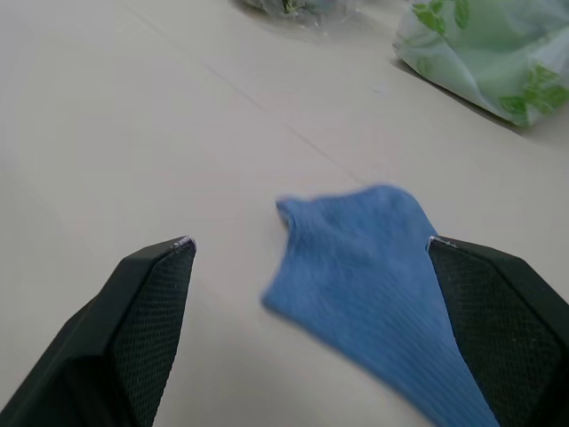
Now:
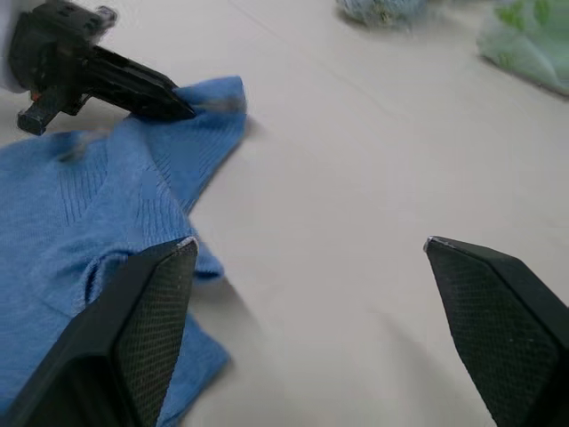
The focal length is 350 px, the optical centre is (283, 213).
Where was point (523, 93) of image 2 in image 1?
[448, 109]
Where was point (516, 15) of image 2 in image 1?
[435, 16]
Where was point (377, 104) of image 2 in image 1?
[281, 125]
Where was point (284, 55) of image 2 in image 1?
[152, 50]
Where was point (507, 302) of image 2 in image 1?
on the gripper
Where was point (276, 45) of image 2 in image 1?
[142, 35]
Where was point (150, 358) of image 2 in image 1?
on the gripper
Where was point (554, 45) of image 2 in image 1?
[475, 55]
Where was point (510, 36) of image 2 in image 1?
[429, 40]
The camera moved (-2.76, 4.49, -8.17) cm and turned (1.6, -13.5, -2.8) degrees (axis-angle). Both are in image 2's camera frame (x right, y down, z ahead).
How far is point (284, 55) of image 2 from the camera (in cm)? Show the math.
Match in image 1: (152, 50)
Lens distortion: small
Corrected for the turn = (152, 50) rotated by (-1.6, 13.5, 2.8) degrees = (248, 66)
Shift in x = 248 − 284 = -36 px
Pixels from centre = 248 − 283 = -35 px
Depth = (focal length × move right − pixels from centre × move ahead) ÷ shift = (350 × (-2.76) − (-35) × (-8.17)) ÷ (-36) = (-966 − 285.95) ÷ (-36) = -1251.95 ÷ (-36) = 34.8 cm
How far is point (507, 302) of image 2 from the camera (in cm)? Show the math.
Match in image 1: it moves with the camera, so can't triangulate
Estimated depth ≈ 6.8 cm
